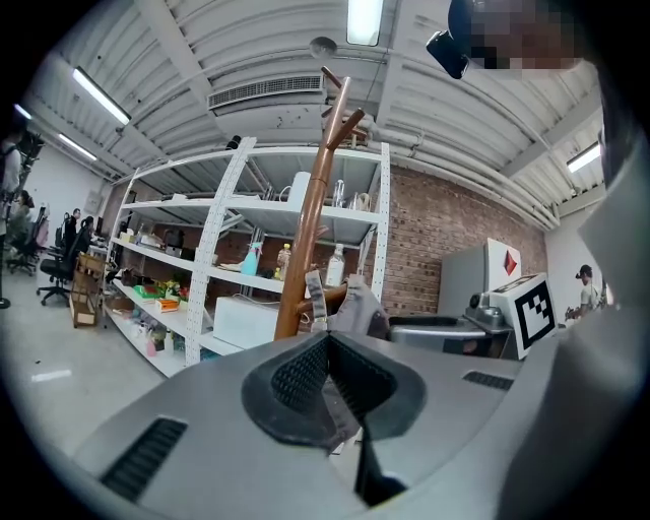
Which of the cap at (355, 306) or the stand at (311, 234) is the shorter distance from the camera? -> the cap
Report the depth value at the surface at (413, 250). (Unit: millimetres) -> 1364mm
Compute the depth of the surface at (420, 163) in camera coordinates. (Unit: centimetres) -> 131.8cm
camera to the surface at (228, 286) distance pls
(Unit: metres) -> 1.379m
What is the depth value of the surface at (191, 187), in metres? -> 1.418m
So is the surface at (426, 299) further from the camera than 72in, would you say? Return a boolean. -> false
